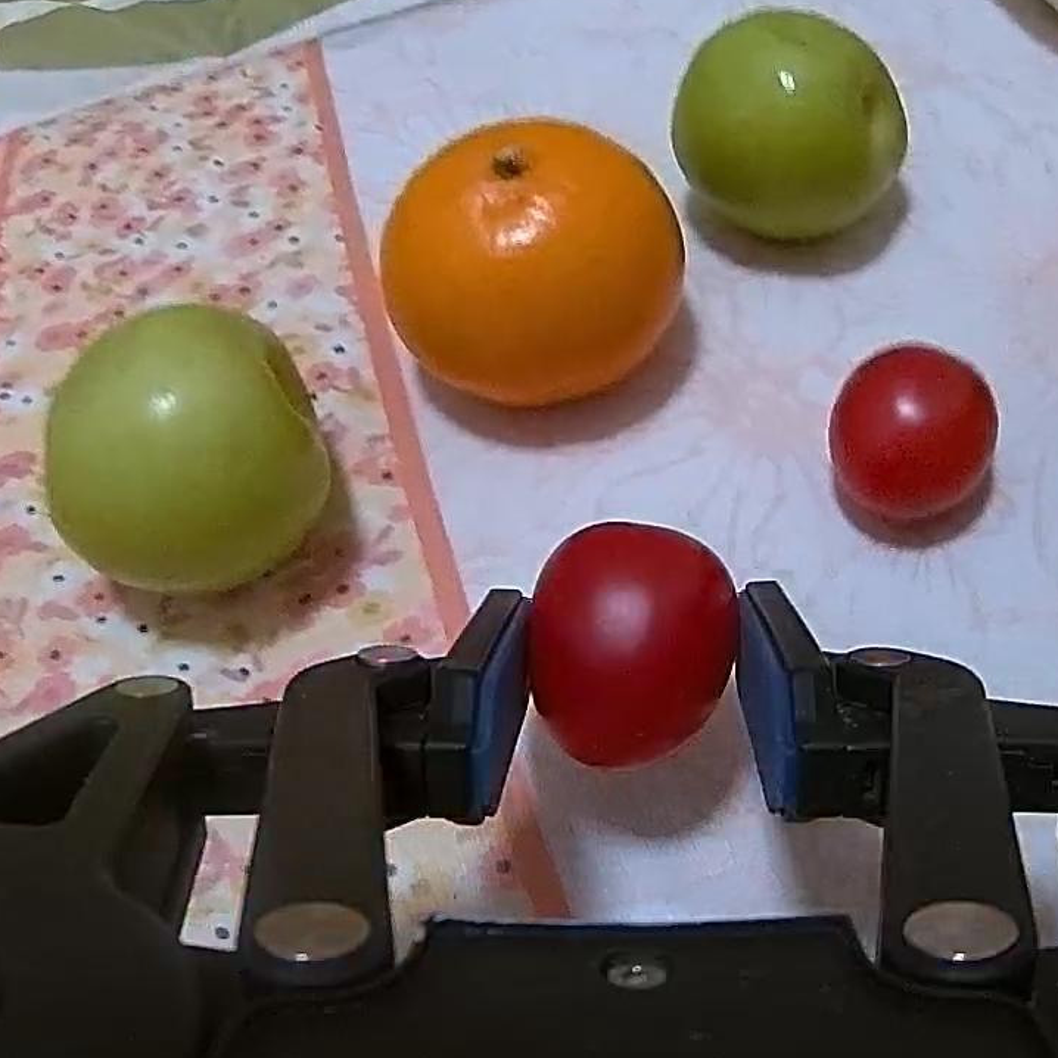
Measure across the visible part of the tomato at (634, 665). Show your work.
Physical size ≈ 3.3 cm
Edges: (634, 522), (634, 766)
Size in the image = 766 - 522 = 244 px
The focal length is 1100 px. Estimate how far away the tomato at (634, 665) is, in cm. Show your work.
Depth = focal length * physical size / size in the image = 1100 * 3.3 / 244 = 14.9 cm
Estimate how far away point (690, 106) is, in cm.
24.0
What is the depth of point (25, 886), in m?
0.060
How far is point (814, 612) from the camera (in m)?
0.194
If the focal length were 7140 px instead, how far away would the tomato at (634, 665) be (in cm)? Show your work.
Depth = focal length * physical size / size in the image = 7140 * 3.3 / 244 = 96.6 cm
